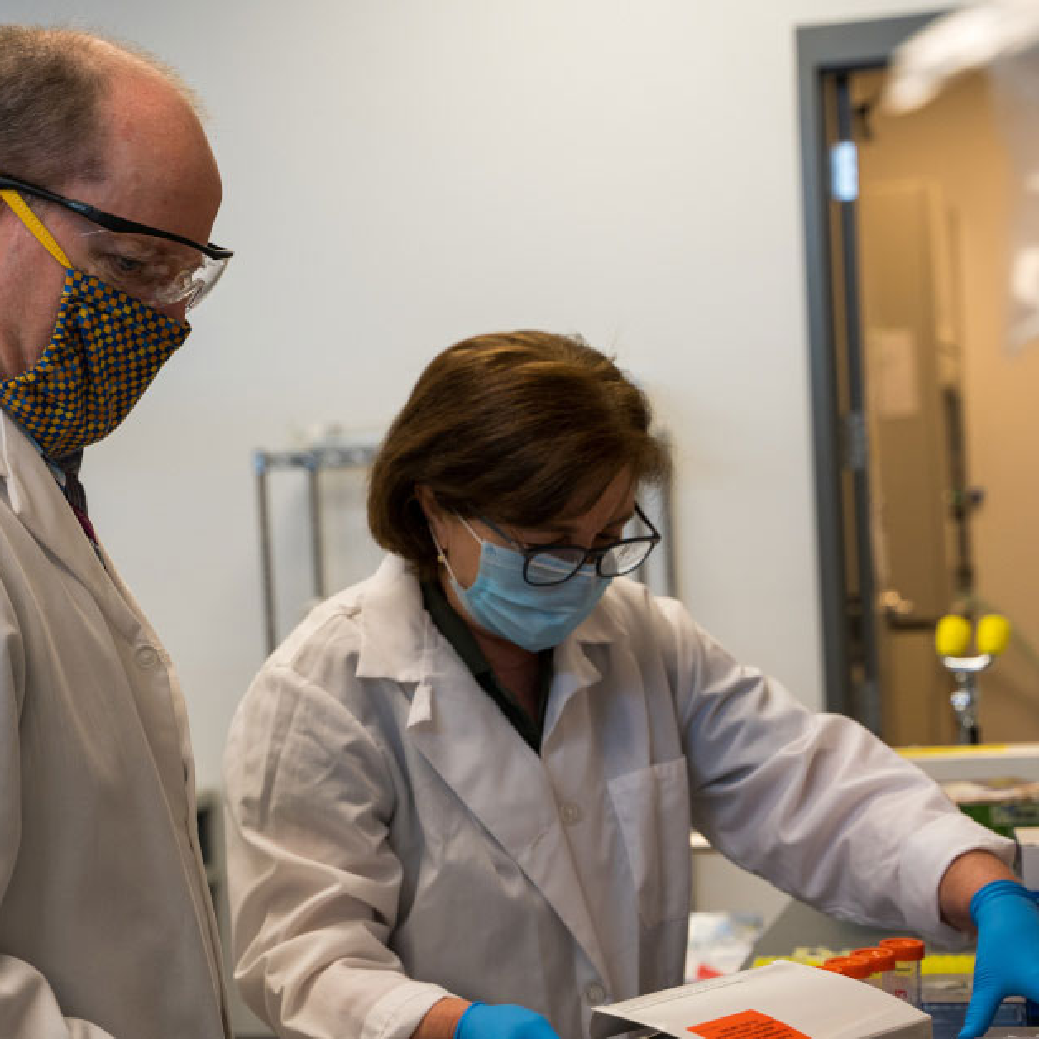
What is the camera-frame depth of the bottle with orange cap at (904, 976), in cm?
124.3
